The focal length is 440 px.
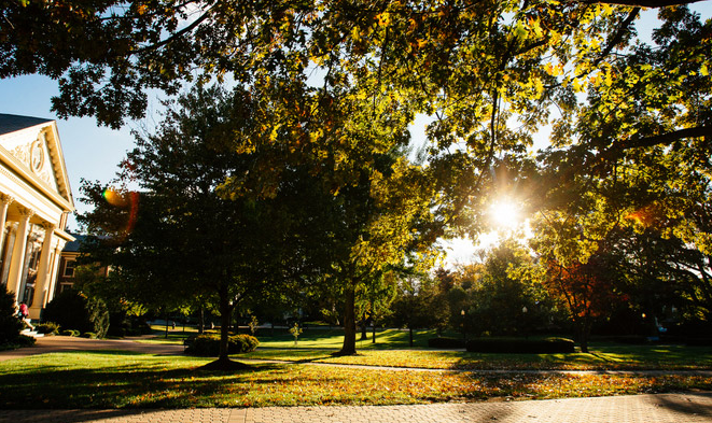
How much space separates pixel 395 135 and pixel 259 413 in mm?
6089

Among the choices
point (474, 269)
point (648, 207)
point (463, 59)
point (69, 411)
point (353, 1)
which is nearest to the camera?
point (353, 1)

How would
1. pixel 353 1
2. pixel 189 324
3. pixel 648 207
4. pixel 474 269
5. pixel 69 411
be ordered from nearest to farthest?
1. pixel 353 1
2. pixel 69 411
3. pixel 648 207
4. pixel 474 269
5. pixel 189 324

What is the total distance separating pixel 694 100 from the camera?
977 cm

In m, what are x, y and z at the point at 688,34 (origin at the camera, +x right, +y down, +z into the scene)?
(6.44, -3.42, 8.58)

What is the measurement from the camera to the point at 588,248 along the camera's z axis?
12417 millimetres

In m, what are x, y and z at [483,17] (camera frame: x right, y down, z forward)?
(2.03, -3.10, 7.04)

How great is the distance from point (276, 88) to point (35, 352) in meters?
19.5

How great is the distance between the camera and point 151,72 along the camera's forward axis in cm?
740

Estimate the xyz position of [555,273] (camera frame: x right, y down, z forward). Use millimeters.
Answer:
(12516, 3932, 27662)

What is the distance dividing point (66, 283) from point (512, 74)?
210ft

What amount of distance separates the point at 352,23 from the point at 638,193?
790cm

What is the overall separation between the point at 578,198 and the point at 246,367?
39.7 feet

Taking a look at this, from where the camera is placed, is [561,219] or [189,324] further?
[189,324]

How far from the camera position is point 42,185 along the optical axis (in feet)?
106

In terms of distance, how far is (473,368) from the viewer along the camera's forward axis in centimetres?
1652

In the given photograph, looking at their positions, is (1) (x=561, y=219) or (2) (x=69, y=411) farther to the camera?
(1) (x=561, y=219)

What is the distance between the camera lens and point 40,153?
3248cm

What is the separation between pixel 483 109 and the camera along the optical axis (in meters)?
9.48

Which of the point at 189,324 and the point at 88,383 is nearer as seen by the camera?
the point at 88,383

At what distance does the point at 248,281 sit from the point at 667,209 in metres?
12.0

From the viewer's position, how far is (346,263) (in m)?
16.2

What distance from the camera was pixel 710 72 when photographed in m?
9.00
